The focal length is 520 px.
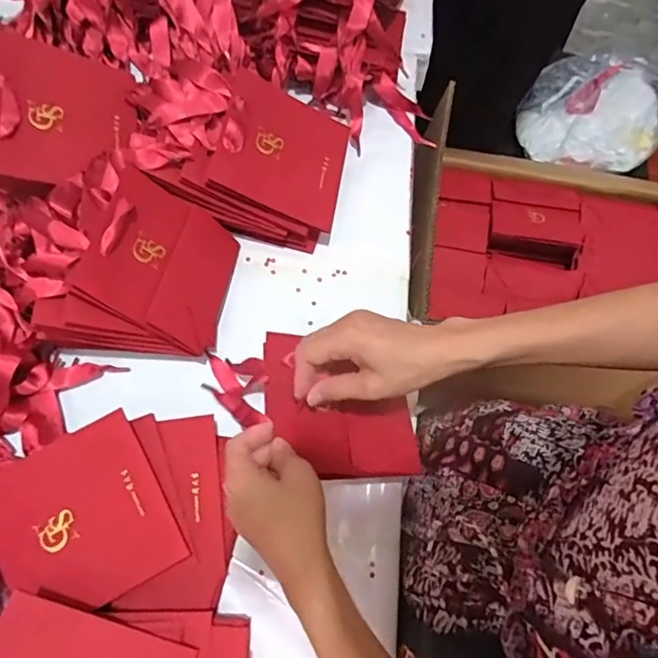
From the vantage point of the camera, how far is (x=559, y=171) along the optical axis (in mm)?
900

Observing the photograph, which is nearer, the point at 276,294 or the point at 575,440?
the point at 575,440

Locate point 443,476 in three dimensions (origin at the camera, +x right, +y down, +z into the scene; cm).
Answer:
(10.6, 13.6, 48.2)

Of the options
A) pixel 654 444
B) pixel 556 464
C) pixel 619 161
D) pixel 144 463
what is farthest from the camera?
pixel 619 161

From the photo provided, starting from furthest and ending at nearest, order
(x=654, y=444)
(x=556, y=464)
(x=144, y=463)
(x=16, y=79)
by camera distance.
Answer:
(x=16, y=79)
(x=144, y=463)
(x=556, y=464)
(x=654, y=444)

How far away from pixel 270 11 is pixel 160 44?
5.35 inches

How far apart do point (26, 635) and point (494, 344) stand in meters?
0.394

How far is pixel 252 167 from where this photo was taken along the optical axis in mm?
531

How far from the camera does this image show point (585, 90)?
3.552 feet

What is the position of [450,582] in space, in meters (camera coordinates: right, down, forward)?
(0.094, 0.196, 0.405)

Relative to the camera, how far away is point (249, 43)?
62.4 centimetres

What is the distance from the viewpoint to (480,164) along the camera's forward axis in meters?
0.886

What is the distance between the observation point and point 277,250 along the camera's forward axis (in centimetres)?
58.2

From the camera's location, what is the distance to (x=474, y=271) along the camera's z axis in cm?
81.9

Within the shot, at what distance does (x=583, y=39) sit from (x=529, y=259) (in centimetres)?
131.0

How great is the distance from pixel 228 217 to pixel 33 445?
28.7 centimetres

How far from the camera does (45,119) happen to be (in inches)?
20.44

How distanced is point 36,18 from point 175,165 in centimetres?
30.6

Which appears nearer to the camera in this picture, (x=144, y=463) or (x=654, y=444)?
(x=654, y=444)

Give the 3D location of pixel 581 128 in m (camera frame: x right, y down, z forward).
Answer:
(0.504, -0.400, 1.047)

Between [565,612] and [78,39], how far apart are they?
733mm

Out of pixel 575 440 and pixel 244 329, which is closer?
pixel 575 440

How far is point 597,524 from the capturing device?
0.266 metres
